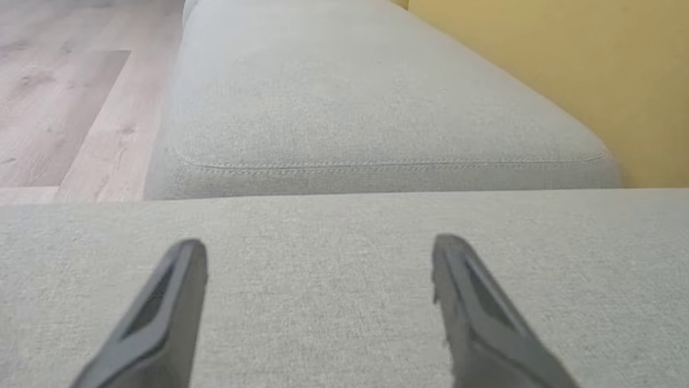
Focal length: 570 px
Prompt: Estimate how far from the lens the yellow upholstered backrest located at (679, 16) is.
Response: Approx. 26.7 inches.

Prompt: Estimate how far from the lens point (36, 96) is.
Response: Approx. 68.8 inches.

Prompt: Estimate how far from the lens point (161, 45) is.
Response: Approx. 96.1 inches.

